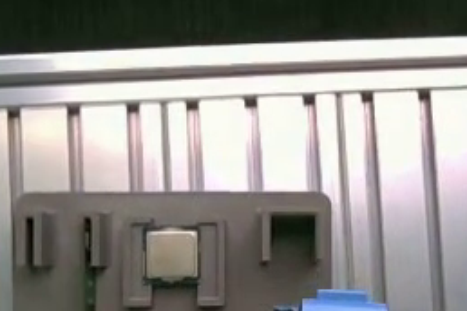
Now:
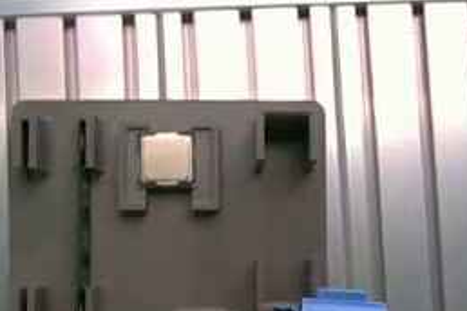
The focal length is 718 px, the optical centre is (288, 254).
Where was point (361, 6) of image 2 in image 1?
[367, 94]
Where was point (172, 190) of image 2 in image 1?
[178, 286]
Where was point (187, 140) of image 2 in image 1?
[192, 235]
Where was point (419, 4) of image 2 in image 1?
[425, 91]
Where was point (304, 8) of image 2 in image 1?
[310, 96]
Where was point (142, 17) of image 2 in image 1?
[146, 106]
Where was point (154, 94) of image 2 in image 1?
[159, 185]
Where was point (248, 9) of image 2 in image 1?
[254, 98]
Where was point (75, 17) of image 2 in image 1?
[79, 106]
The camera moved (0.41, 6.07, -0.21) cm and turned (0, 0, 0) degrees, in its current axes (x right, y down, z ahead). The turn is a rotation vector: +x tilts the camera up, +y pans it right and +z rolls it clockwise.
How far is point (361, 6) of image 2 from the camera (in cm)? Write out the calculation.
Match in image 1: (367, 94)
Lens distortion: small
Without the rotation = (367, 94) rotated by (0, 0, 0) degrees = (367, 94)
Shift in y = 94 − 6 = 88 px
Pixels from centre = 94 − 254 = -160 px
Depth = (focal length × move down − pixels from centre × move ahead) / shift = (718 × 6.07 − (-160) × (-0.21)) / 88 = (4358.26 − 33.6) / 88 = 4324.66 / 88 = 49.1 cm
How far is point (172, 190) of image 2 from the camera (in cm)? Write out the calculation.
Match in image 1: (178, 286)
Lens distortion: small
Without the rotation = (178, 286) rotated by (0, 0, 0) degrees = (178, 286)
Shift in y = 286 − 190 = 96 px
Pixels from centre = 286 − 254 = 32 px
Depth = (focal length × move down − pixels from centre × move ahead) / shift = (718 × 6.07 − 32 × (-0.21)) / 96 = (4358.26 − (-6.72)) / 96 = 4364.98 / 96 = 45.5 cm
